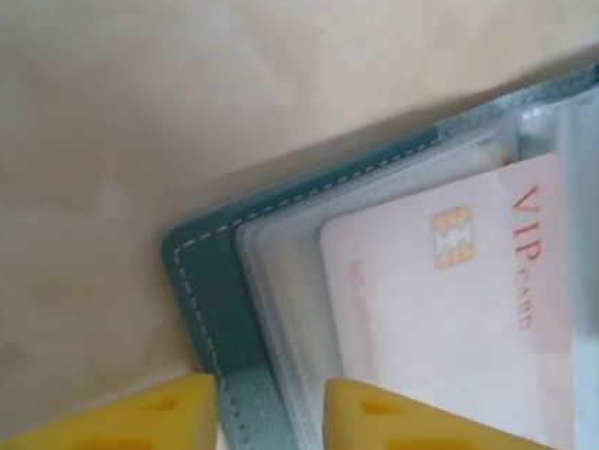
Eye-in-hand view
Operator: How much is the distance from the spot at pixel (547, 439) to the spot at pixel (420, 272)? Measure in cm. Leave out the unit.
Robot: 6.3
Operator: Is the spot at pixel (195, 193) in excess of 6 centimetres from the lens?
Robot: yes
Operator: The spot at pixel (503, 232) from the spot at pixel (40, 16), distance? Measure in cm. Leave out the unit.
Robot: 9.3
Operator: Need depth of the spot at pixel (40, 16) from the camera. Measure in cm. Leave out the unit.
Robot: 8.0
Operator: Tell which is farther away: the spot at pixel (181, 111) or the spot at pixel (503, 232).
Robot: spot at pixel (503, 232)
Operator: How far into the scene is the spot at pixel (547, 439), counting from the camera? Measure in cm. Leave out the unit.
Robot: 13.9
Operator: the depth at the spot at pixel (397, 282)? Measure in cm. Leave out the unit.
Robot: 10.9
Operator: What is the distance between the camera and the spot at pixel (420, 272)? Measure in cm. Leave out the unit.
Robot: 11.0
